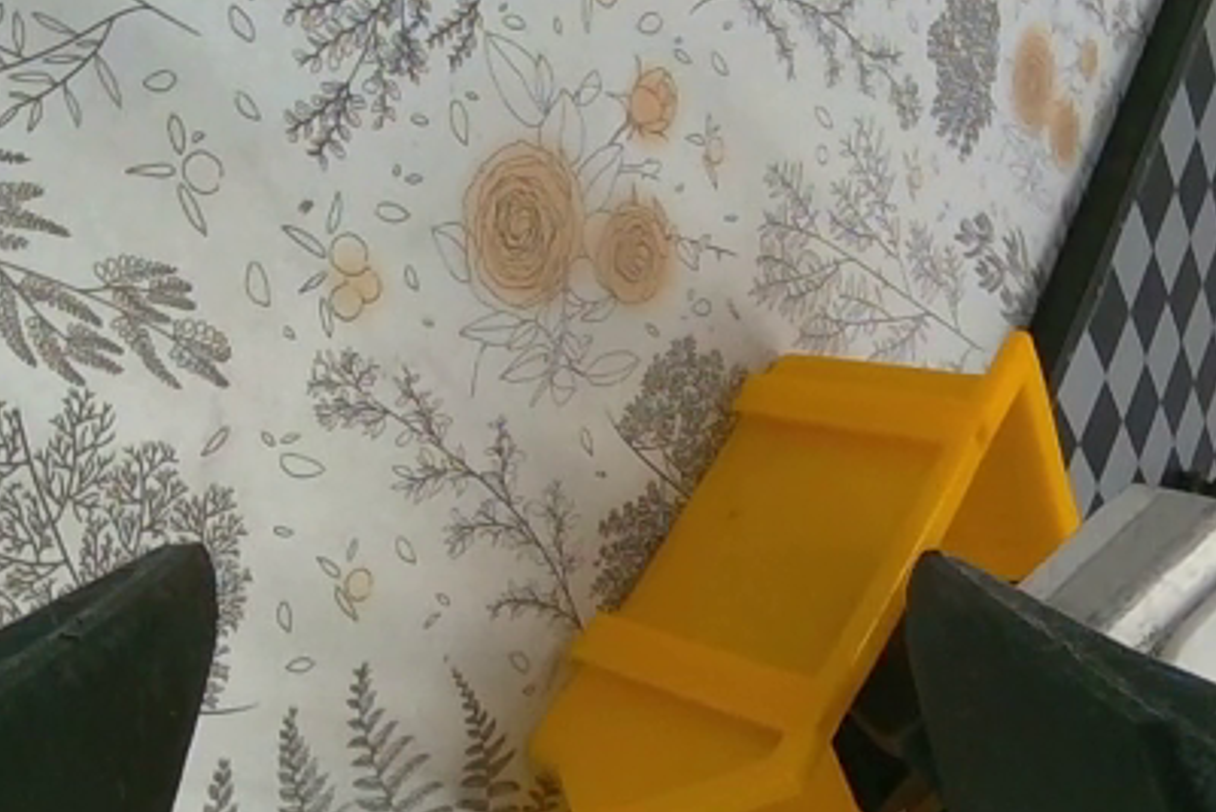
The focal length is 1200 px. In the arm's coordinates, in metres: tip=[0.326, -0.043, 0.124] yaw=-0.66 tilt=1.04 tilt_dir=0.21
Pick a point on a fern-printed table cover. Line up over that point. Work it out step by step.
Fern-printed table cover: at (262, 126)
Where the gripper would land: (132, 467)
Gap right in the picture ≈ 0.029 m
Gap up in the picture ≈ 0.063 m
Picture right, in the arm's axes = (cos(yaw), sin(yaw)) = (cos(-0.66), sin(-0.66)) = (0.790, -0.613)
Picture up, in the arm's axes = (-sin(yaw), cos(yaw)) = (0.613, 0.790)
Move = gap right × picture right + gap up × picture up = 0.029 × (0.790, -0.613) + 0.063 × (0.613, 0.790) = (0.062, 0.032) m
Target = tip + move = (0.326, -0.043) + (0.062, 0.032) = (0.388, -0.011) m
Distance to move = √(0.062² + 0.032²) = 0.070 m
Lined up before the move (within 0.02 m)? 0.070 ≥ 0.02, so no
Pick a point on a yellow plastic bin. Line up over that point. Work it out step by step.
Yellow plastic bin: at (761, 603)
Where the gripper would land: (132, 467)
Gap right in the picture ≈ 0.143 m
Gap up in the picture ≈ -0.049 m
Picture right, in the arm's axes = (cos(yaw), sin(yaw)) = (cos(-0.66), sin(-0.66)) = (0.790, -0.613)
Picture up, in the arm's axes = (-sin(yaw), cos(yaw)) = (0.613, 0.790)
Move = gap right × picture right + gap up × picture up = 0.143 × (0.790, -0.613) + (-0.049) × (0.613, 0.790) = (0.083, -0.126) m
Target = tip + move = (0.326, -0.043) + (0.083, -0.126) = (0.409, -0.169) m
Distance to move = √(0.083² + (-0.126)²) = 0.151 m
Lined up before the move (within 0.02 m)? 0.151 ≥ 0.02, so no
